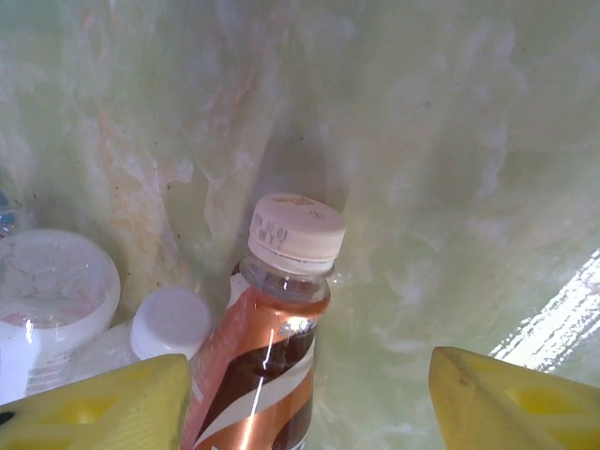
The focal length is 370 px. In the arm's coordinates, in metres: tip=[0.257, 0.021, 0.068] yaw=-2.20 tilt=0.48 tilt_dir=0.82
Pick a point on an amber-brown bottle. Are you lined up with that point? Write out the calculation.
Amber-brown bottle: pixel (271, 347)
Where the gripper would land: (376, 270)
Offset right in the picture ~ -0.025 m
Offset up in the picture ~ -0.015 m
Picture right, in the arm's axes = (cos(yaw), sin(yaw)) = (cos(-2.20), sin(-2.20)) = (-0.589, -0.808)
Picture up, in the arm's axes = (-sin(yaw), cos(yaw)) = (0.808, -0.589)
Move = offset right * picture right + offset up * picture up = -0.025 * (-0.589, -0.808) + (-0.015) * (0.808, -0.589) = (0.003, 0.029) m
Goal = tip + move = (0.257, 0.021) + (0.003, 0.029) = (0.260, 0.050) m
Length of the move = sqrt(0.003**2 + 0.029**2) = 0.029 m
Lined up (within 0.02 m)? 0.029 >= 0.02, so no
